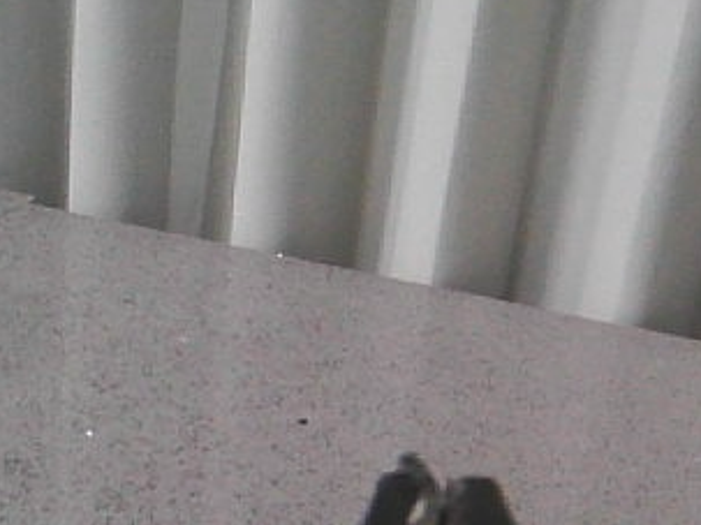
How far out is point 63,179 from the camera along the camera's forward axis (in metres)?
0.84

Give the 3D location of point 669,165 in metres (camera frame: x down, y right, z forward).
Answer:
(-0.062, 0.203, 0.705)

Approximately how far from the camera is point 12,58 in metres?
0.81

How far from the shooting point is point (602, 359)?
690mm

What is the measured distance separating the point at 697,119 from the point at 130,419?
38.6 cm

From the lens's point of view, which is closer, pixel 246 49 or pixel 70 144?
pixel 246 49

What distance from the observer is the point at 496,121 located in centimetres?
73.3

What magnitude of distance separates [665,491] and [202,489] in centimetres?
22.6

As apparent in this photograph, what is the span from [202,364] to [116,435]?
0.09m

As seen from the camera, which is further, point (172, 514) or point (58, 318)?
point (58, 318)

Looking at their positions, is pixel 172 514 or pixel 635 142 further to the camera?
pixel 635 142

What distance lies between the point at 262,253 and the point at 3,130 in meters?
0.21

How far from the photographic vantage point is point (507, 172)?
0.75 metres

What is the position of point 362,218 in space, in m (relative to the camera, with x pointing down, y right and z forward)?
(-0.031, 0.008, 0.798)

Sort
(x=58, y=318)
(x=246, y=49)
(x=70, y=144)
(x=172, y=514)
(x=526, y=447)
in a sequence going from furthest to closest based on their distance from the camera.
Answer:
1. (x=70, y=144)
2. (x=246, y=49)
3. (x=58, y=318)
4. (x=526, y=447)
5. (x=172, y=514)

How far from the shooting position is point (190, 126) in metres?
0.80

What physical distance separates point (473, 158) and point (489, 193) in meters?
0.03

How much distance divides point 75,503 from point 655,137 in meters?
0.41

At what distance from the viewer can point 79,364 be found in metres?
0.62

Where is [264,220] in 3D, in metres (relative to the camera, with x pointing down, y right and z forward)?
(-0.029, -0.059, 0.792)

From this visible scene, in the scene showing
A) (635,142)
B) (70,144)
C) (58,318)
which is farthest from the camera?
(70,144)

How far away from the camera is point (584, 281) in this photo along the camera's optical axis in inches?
29.73

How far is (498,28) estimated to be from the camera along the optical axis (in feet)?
2.32
